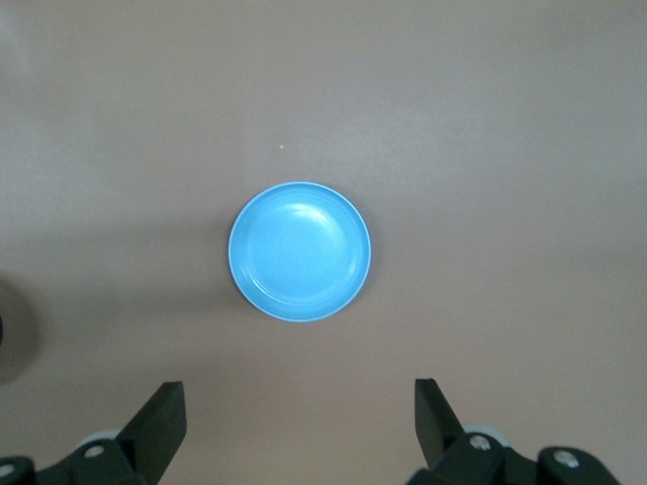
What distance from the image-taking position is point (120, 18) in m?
0.51

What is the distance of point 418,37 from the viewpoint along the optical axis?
0.53 metres

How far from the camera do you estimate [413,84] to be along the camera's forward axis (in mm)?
543

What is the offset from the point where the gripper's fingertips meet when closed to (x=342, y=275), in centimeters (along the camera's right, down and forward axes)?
(3.4, -1.4, 40.7)

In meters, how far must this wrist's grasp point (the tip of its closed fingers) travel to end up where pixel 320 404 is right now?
0.48

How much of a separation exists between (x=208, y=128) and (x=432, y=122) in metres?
0.31

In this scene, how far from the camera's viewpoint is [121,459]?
9.9cm

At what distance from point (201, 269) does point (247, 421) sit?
251mm

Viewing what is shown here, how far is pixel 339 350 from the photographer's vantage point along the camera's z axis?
59.7 centimetres

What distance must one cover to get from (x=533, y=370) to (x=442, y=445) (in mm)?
598

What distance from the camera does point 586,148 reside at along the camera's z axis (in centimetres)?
56.6

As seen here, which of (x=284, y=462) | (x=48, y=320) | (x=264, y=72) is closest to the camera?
(x=264, y=72)

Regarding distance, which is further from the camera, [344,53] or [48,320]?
[48,320]

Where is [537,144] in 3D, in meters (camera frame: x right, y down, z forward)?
(0.306, -0.144, 0.562)

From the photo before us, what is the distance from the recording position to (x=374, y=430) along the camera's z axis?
0.62 metres

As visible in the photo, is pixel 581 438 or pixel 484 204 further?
pixel 581 438

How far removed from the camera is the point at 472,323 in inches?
23.62

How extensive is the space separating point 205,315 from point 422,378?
346 millimetres

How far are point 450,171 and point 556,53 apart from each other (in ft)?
0.72

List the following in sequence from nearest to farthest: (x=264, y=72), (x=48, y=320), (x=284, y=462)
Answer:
(x=264, y=72), (x=48, y=320), (x=284, y=462)

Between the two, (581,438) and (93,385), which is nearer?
(93,385)

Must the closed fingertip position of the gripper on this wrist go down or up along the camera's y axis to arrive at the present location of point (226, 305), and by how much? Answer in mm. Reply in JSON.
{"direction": "down", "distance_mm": 32}

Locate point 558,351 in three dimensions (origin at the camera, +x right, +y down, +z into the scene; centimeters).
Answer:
(36.7, 16.9, 61.3)

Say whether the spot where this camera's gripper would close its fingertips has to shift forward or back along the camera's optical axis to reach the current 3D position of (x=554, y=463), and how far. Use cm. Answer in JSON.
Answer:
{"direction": "back", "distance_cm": 7.0}

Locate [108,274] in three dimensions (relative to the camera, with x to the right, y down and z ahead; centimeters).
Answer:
(-31.6, 4.4, 56.5)

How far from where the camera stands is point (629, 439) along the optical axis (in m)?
0.64

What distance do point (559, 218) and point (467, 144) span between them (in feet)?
0.59
